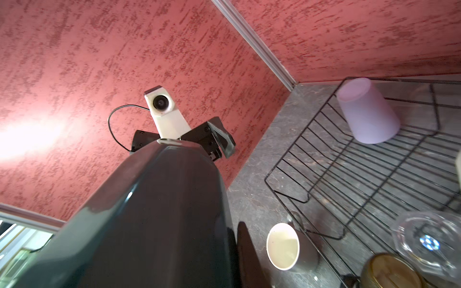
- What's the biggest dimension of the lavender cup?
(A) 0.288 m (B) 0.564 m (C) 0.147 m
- C
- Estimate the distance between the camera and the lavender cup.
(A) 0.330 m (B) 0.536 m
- A
